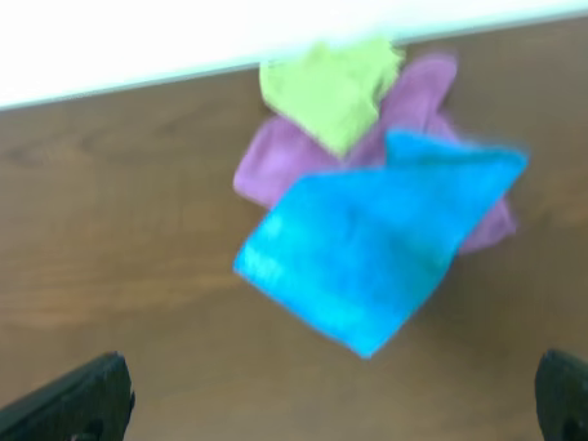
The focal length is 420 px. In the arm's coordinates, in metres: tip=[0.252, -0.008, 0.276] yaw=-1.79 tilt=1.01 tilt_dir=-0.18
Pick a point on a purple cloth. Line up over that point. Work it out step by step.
Purple cloth: at (285, 155)
Where the gripper would land: below the picture
Gap right in the picture ≈ -0.065 m
Gap up in the picture ≈ 0.316 m
Picture right, in the arm's axes = (cos(yaw), sin(yaw)) = (cos(-1.79), sin(-1.79)) = (-0.217, -0.976)
Picture up, in the arm's axes = (-sin(yaw), cos(yaw)) = (0.976, -0.217)
Move = gap right × picture right + gap up × picture up = -0.065 × (-0.217, -0.976) + 0.316 × (0.976, -0.217) = (0.323, -0.005) m
New position = tip + move = (0.252, -0.008) + (0.323, -0.005) = (0.575, -0.013) m
Length of the move = √(0.323² + (-0.005)²) = 0.323 m
Lined up to begin with (within 0.02 m)? 0.323 ≥ 0.02, so no
